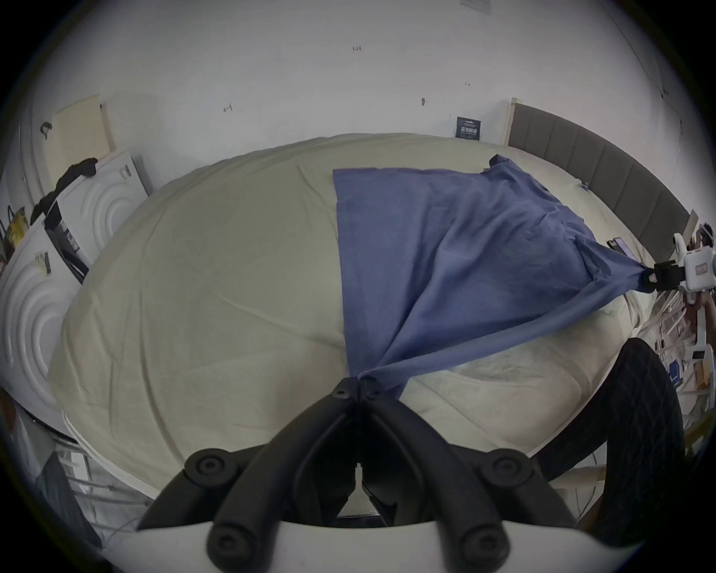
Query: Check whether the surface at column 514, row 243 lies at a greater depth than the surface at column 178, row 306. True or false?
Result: True.
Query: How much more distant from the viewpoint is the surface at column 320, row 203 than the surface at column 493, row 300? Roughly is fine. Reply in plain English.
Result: The depth gap between the surface at column 493, row 300 and the farther surface at column 320, row 203 is 15 cm.
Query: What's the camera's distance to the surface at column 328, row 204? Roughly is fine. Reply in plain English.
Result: The distance between the lens and the surface at column 328, row 204 is 35 cm.
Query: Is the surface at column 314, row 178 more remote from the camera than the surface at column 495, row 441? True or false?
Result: True.
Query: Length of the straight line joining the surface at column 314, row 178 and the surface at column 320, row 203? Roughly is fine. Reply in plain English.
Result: In the real scene, the surface at column 314, row 178 and the surface at column 320, row 203 are separated by 13 cm, point to point.
